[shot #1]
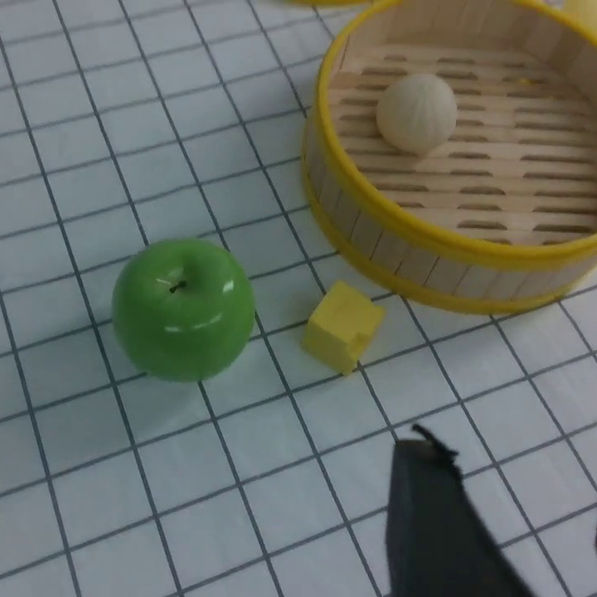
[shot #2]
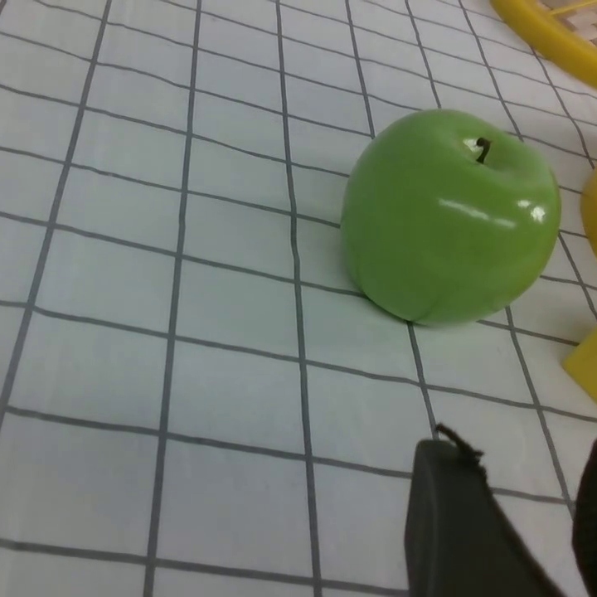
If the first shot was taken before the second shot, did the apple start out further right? no
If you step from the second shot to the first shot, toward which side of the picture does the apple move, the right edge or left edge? left edge
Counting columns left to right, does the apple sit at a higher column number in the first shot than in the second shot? no
